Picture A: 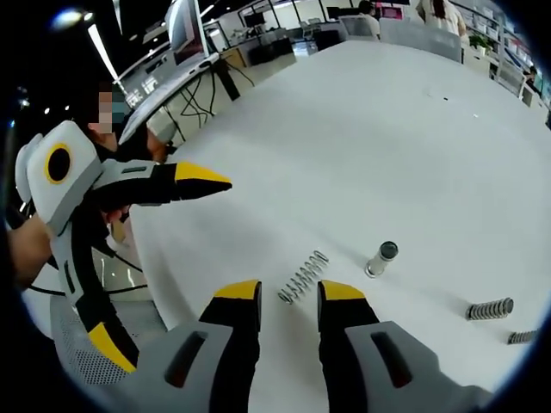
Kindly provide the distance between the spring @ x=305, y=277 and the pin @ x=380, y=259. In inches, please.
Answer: 3.0 inches
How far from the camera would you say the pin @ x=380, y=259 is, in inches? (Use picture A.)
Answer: 3.6 inches
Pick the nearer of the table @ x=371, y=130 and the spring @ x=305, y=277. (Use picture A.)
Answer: the spring
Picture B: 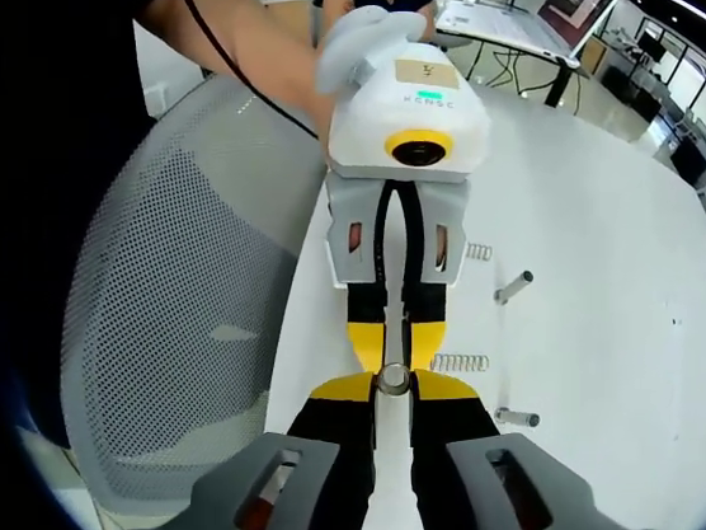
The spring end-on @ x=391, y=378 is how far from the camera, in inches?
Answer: 4.7 inches
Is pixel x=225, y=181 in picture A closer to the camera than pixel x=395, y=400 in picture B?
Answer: yes
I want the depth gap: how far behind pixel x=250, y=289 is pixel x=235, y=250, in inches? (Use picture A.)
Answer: 3.7 inches
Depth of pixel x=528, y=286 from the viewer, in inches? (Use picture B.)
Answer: 9.6 inches
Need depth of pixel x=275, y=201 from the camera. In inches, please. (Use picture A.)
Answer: 8.1 inches
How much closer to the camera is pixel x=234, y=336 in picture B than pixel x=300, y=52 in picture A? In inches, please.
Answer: 120.6 inches
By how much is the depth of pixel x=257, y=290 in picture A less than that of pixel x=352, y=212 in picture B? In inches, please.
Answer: 2.1 inches
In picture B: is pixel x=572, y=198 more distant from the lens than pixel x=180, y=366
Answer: yes
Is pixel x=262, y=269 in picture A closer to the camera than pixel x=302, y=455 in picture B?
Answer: no
